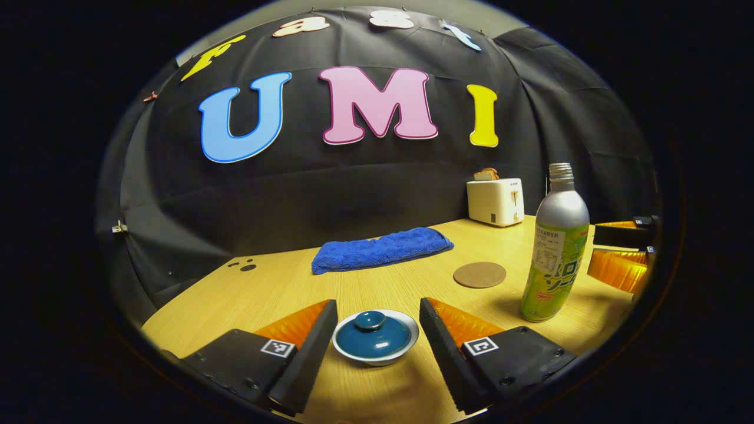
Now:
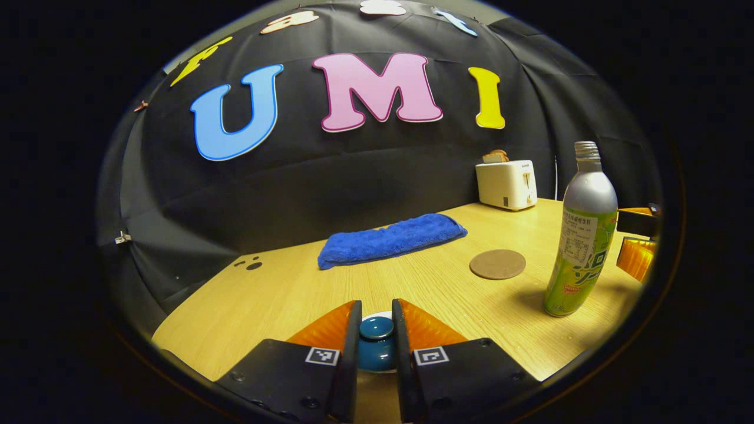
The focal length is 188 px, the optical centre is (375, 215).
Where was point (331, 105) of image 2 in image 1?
[333, 117]
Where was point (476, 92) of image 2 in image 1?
[472, 110]
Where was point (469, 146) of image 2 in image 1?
[461, 163]
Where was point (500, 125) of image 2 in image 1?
[494, 143]
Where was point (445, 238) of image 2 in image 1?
[432, 250]
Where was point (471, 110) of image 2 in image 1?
[466, 128]
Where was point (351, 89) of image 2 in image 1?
[353, 104]
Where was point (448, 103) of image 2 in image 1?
[444, 121]
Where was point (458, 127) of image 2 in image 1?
[452, 145]
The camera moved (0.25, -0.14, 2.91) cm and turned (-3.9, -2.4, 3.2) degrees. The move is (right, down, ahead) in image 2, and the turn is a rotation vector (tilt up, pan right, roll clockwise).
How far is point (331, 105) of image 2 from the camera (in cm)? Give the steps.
Match in image 1: (333, 117)
Lens distortion: too large to triangulate
Depth ≈ 43.1 cm
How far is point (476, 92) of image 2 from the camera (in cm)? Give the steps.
Match in image 1: (472, 110)
Lens distortion: too large to triangulate
Depth ≈ 46.9 cm
